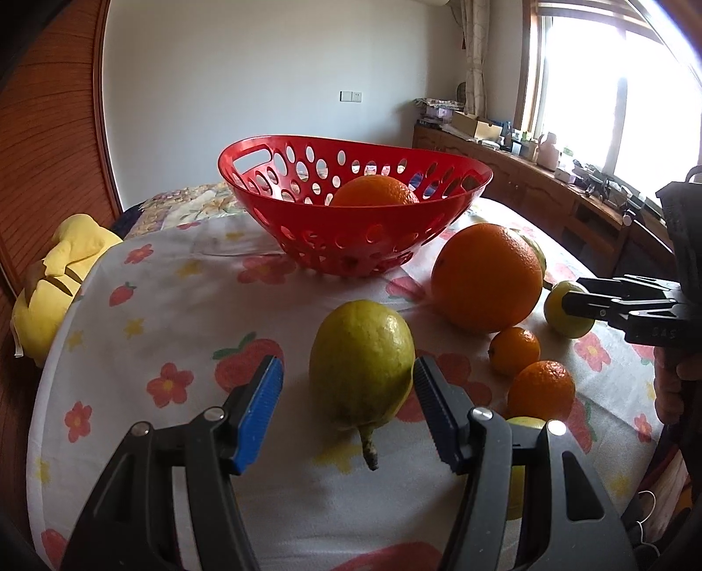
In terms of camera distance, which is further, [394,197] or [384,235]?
[394,197]

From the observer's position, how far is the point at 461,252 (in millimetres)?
162

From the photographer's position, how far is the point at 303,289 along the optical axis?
0.729ft

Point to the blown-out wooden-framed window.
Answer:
(614,75)

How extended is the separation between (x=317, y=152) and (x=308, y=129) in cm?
179.9

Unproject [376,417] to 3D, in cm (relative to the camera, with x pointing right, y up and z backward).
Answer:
(1.2, -5.5, -11.0)

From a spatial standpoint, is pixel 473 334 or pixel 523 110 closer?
pixel 473 334

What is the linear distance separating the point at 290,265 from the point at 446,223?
144 millimetres

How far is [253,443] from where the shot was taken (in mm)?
74

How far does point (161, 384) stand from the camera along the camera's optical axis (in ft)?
0.46

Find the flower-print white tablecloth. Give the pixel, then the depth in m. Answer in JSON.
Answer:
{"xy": [184, 308], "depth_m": 0.195}

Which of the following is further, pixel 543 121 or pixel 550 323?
pixel 543 121

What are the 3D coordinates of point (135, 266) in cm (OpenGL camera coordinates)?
(-24.3, 2.9, -23.6)

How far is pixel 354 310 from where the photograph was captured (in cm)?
12.9

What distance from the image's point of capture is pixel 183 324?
182 mm

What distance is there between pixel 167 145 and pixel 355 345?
7.084 feet

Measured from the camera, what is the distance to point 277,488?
10.6cm

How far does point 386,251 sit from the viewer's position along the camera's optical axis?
7.33 inches

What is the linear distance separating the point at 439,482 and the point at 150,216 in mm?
1206
